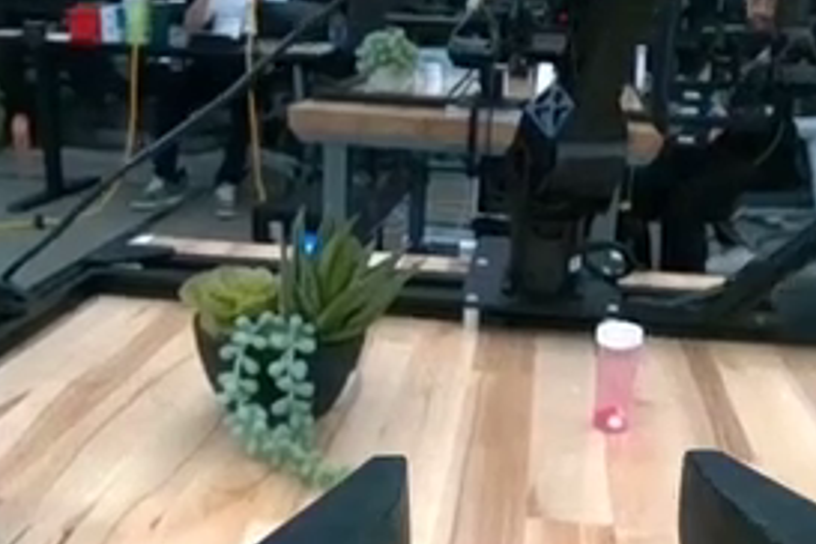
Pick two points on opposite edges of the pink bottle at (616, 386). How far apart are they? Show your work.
True size ≈ 6.8 cm
Opposite edges: (615, 432), (619, 321)
Apparent size = √((619 - 615)² + (432 - 321)²) = 111 px
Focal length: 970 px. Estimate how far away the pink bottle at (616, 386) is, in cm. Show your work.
Depth = focal length · true size / apparent size = 970 · 6.8 / 111 = 59.4 cm
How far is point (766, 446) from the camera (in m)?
0.580
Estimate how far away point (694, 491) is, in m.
0.099
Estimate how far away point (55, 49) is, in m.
3.953
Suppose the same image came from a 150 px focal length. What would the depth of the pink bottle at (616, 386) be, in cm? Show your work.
Depth = focal length · true size / apparent size = 150 · 6.8 / 111 = 9.2 cm
